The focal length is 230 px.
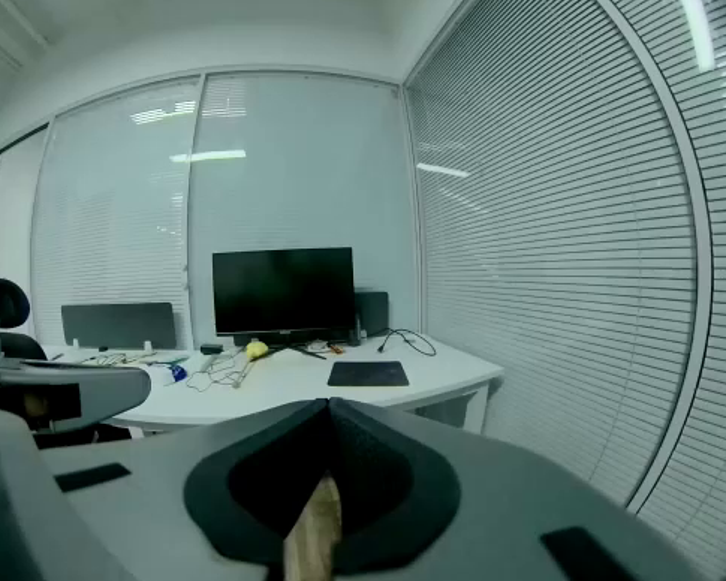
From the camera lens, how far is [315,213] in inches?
43.72

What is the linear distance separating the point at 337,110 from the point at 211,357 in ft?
4.860

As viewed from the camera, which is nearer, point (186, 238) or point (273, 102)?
point (186, 238)

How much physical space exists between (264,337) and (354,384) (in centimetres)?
52.6

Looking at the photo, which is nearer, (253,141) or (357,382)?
(357,382)

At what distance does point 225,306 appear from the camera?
823mm

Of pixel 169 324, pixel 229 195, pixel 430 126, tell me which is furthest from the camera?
pixel 430 126

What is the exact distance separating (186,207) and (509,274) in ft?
4.784

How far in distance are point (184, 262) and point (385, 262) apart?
3.405 ft

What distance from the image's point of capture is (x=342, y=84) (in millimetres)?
1140

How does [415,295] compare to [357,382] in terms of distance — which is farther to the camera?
[415,295]

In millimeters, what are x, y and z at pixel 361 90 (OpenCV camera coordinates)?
(28, -1285, 1185)

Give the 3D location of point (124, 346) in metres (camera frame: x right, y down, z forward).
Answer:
(-1.173, 0.281, 0.743)

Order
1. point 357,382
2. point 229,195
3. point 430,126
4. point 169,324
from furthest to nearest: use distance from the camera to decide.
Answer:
point 430,126 > point 229,195 > point 169,324 > point 357,382

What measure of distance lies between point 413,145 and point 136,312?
1.809m

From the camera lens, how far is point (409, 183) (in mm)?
1297

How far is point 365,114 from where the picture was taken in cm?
119.6

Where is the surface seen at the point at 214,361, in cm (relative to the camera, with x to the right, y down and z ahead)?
(-58.1, 28.5, 75.4)

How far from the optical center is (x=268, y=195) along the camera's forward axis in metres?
1.025

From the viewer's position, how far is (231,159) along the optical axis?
3.116ft

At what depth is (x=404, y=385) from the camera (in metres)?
0.684

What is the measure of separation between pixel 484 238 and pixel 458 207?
0.721ft

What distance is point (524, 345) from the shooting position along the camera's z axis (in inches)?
29.04
